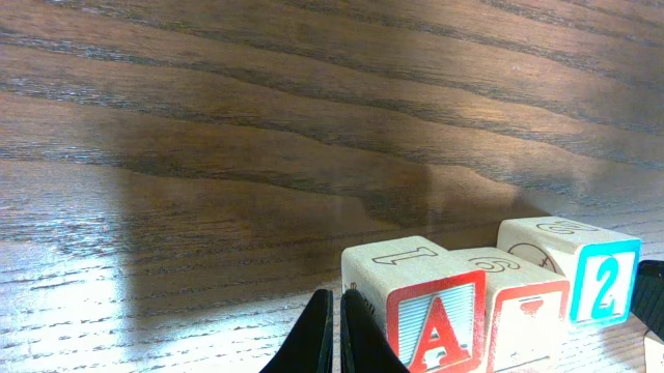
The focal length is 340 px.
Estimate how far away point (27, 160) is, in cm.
7.5
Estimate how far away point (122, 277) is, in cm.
8.6
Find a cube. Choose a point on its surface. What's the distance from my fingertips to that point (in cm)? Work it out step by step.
Where the fingertips would meet: at (331, 306), depth ≈ 9.5 cm
Cube: at (420, 286), depth ≈ 8.0 cm
Ahead = object depth − fingertip depth = 8.0 − 9.5 = -1.5 cm
Right of the fingertips ≈ 2.1 cm
Down from the fingertips ≈ -1.0 cm
Straight-line distance = √(ahead² + right² + down²) = √((-1.5)² + 2.1² + (-1.0)²) = 2.8 cm
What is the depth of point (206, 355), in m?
0.10
